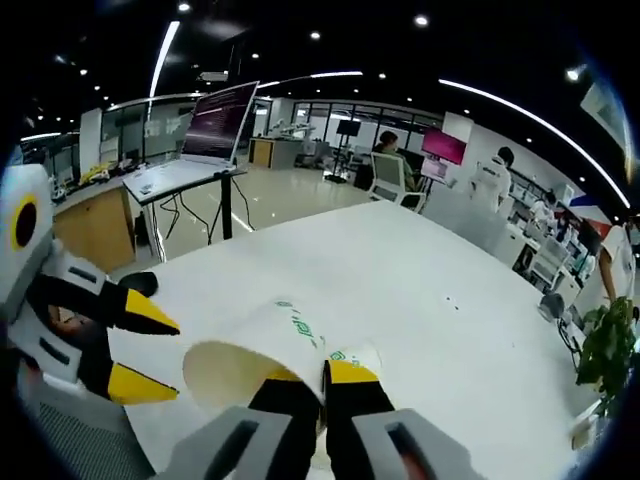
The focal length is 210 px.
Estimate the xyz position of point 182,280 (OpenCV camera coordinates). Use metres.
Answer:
(-0.267, 0.045, 0.342)

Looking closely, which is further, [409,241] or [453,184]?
[453,184]

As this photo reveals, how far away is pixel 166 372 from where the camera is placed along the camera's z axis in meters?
0.194

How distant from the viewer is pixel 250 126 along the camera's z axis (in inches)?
180.88

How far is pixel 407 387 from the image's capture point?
24.6 cm

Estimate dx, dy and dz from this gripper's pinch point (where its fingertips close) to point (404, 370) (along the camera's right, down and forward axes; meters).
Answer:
(0.117, 0.120, 0.145)

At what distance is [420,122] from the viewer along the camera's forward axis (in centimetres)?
368.6

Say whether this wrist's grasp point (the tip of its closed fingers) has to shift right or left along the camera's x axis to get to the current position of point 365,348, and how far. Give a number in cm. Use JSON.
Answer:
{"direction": "right", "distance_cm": 4.1}

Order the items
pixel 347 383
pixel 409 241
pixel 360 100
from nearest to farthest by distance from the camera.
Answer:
pixel 347 383 < pixel 409 241 < pixel 360 100

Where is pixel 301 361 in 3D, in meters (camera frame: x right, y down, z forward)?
(-0.009, 0.047, 0.086)

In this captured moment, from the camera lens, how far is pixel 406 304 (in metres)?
0.404

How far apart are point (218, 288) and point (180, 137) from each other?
556.8 cm

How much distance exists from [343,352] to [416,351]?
0.164 m

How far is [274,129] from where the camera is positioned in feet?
14.496

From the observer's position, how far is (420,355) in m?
0.299

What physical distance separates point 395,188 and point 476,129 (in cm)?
326.9

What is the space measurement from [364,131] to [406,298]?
16.850 feet

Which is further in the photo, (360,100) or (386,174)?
(360,100)

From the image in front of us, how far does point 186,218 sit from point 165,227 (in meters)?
0.290

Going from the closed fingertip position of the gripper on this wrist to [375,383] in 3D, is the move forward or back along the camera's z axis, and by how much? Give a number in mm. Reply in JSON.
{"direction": "back", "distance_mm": 48}

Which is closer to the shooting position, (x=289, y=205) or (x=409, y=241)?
(x=409, y=241)

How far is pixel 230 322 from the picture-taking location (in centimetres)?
29.5

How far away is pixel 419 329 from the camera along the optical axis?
1.148 ft

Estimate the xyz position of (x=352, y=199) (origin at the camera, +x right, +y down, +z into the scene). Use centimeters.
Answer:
(50.7, -92.3, 327.1)

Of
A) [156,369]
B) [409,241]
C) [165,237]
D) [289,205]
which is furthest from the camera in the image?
[289,205]

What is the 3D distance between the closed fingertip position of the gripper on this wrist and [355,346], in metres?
0.125

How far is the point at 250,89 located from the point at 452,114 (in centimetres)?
464.8
